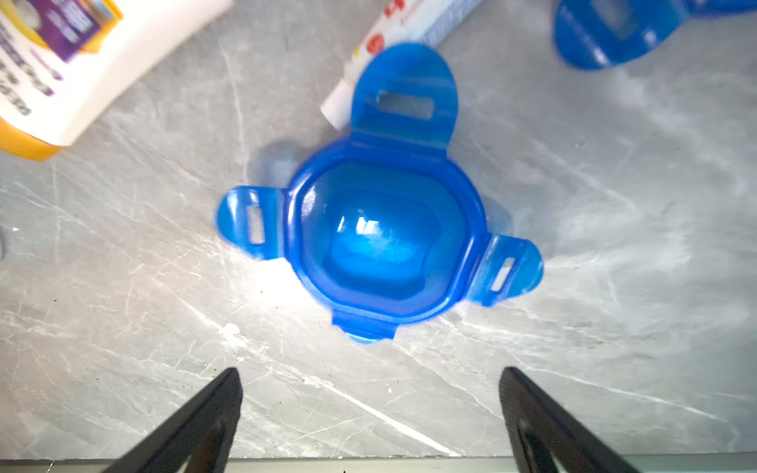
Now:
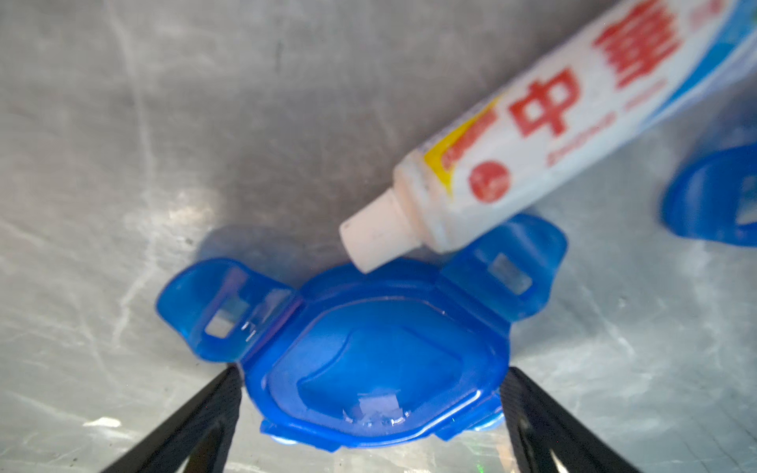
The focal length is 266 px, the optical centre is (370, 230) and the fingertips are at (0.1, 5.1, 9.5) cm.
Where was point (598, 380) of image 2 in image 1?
[616, 249]
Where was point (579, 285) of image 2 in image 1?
[529, 140]
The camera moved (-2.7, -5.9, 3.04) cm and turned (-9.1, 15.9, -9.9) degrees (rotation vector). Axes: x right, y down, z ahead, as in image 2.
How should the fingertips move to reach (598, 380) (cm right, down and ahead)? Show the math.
Same point in image 1: (616, 249)
Lens distortion: small
Without the rotation = (616, 249) rotated by (9.1, -15.9, 9.9) degrees = (502, 236)
Parallax in y = 236 - 380 = -144 px
Pixels from centre = 236 - 230 = 6 px
Depth = (focal length * move down - pixels from centre * move ahead) / parallax = (266 * (-5.9) - 6 * 3.04) / (-144) = (-1569.4 - 18.24) / (-144) = -1587.64 / (-144) = 11.0 cm
Right of the camera ≈ 9.5 cm
Down from the camera ≈ 5.8 cm
Offset = (right, down, depth) - fingertips = (9.5, 5.8, 11.0) - (0.1, 5.1, 9.5) = (9.4, 0.7, 1.5) cm
Is that point where the fingertips would close? no
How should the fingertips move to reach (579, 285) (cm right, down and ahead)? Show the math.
Same point in image 1: (529, 140)
Lens distortion: small
Without the rotation = (529, 140) rotated by (9.1, -15.9, 9.9) degrees = (462, 126)
Parallax in y = 126 - 285 = -159 px
Pixels from centre = 126 - 230 = -104 px
Depth = (focal length * move down - pixels from centre * move ahead) / parallax = (266 * (-5.9) - (-104) * 3.04) / (-159) = (-1569.4 - (-316.16)) / (-159) = -1253.24 / (-159) = 7.9 cm
Right of the camera = (x - centre x) * depth / focal length = (579 - 370) * 7.9 / 266 = 6.2 cm
Down from the camera = (y - centre y) * depth / focal length = (285 - 230) * 7.9 / 266 = 1.6 cm
Offset = (right, down, depth) - fingertips = (6.2, 1.6, 7.9) - (0.1, 5.1, 9.5) = (6.1, -3.5, -1.6) cm
Is that point where the fingertips would close? no
